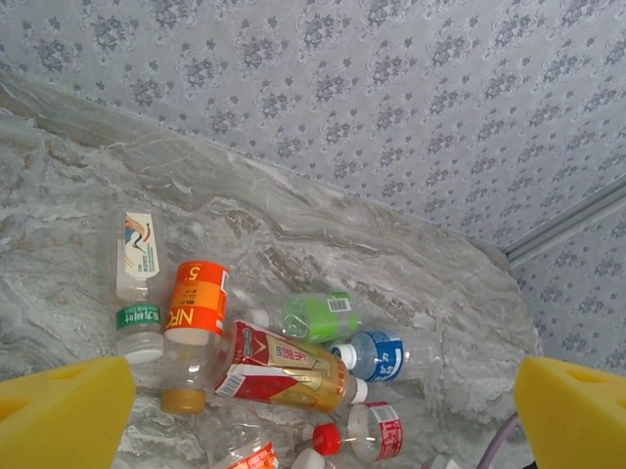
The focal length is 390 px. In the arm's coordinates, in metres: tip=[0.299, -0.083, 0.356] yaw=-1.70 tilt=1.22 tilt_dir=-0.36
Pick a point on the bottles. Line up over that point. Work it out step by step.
Bottles: pixel (285, 367)
Where the gripper would land: below the picture
Gap right in the picture: about 0.116 m
Gap up in the picture: about 0.118 m
Picture right, in the arm's axes = (cos(yaw), sin(yaw)) = (cos(-1.70), sin(-1.70)) = (-0.129, -0.992)
Picture up, in the arm's axes = (-sin(yaw), cos(yaw)) = (0.992, -0.129)
Move = gap right * picture right + gap up * picture up = 0.116 * (-0.129, -0.992) + 0.118 * (0.992, -0.129) = (0.102, -0.130) m
Goal = tip + move = (0.299, -0.083) + (0.102, -0.130) = (0.401, -0.213) m
Length of the move = sqrt(0.102^2 + (-0.130)^2) = 0.165 m
Already lined up (within 0.02 m)? 0.165 >= 0.02, so no
